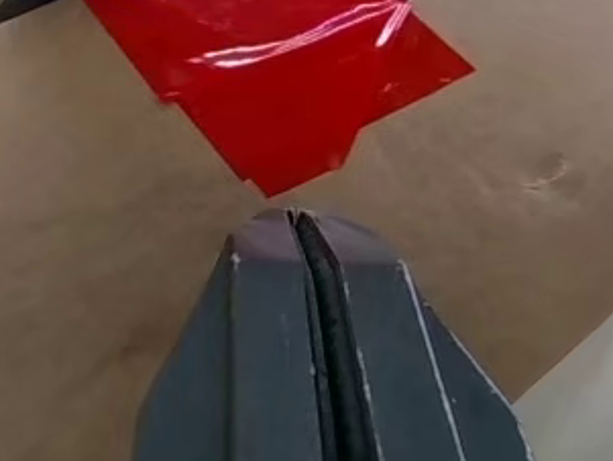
For the spot at column 524, row 237 and the spot at column 241, row 253, how much farther from the camera is the first? Use a full sentence.
Along the depth axis, the spot at column 524, row 237 lies beyond the spot at column 241, row 253 by 36 mm.

Depth estimate for the tape at pixel column 271, row 62, please. Use a full sentence.
The tape at pixel column 271, row 62 lies at roughly 125 mm from the camera.

Tell me if the spot at column 497, row 286 is nearer to the camera than 88 mm. Write 1 for yes and 0 for no.
0

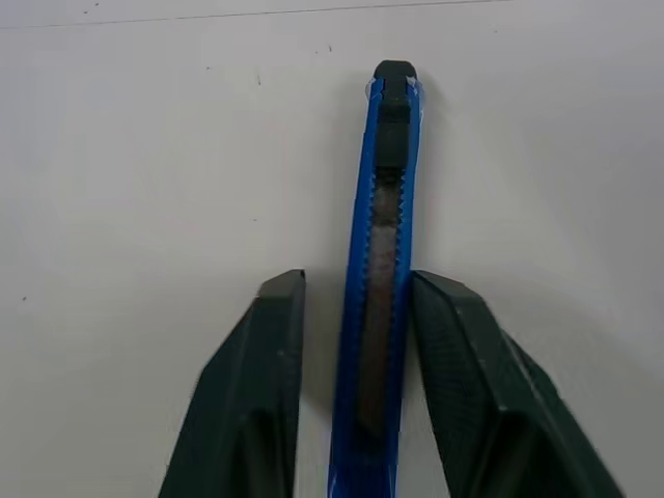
Depth estimate for the blue cutter at pixel column 383, row 250, please. Use a full sentence.
The blue cutter at pixel column 383, row 250 lies at roughly 106 mm from the camera.

Tell me if the spot at column 404, row 400 is nearer to the camera than 40 mm. Write 1 for yes and 0 for no.
0

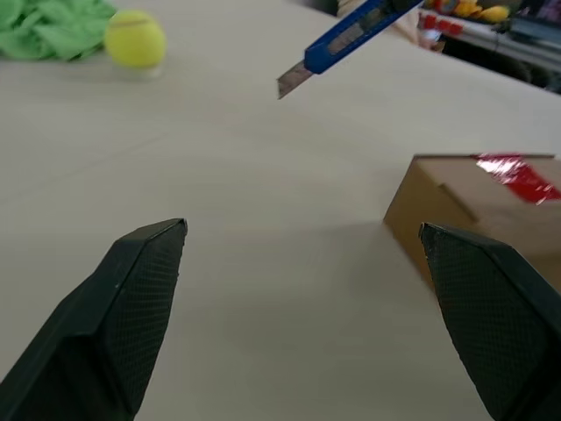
Depth estimate for the box at pixel column 456, row 206, please. Use a full sentence.
The box at pixel column 456, row 206 lies at roughly 187 mm from the camera.

Tell me if the spot at column 159, row 296 is nearer to the camera than 160 mm. Write 1 for yes and 0 for no.
1

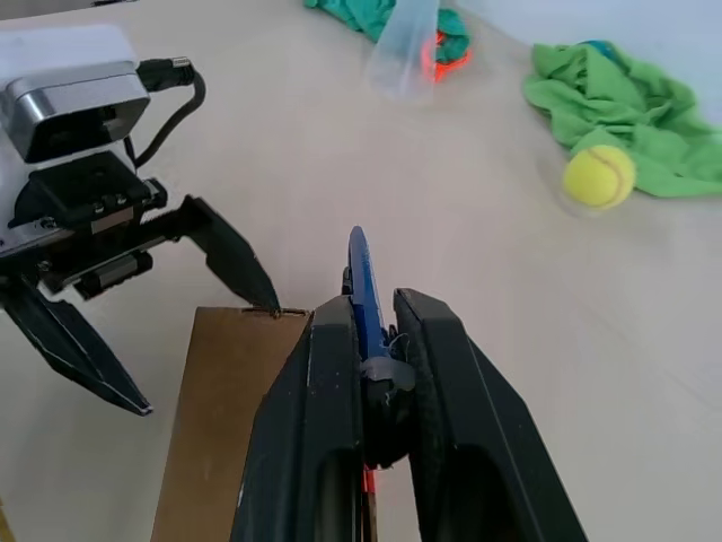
Depth estimate for the spot at column 415, row 57, please. Use a full sentence.
The spot at column 415, row 57 lies at roughly 525 mm from the camera.

Tell me if the spot at column 37, row 131 is nearer to the camera than 80 mm. Write 1 for yes and 0 for no.
0

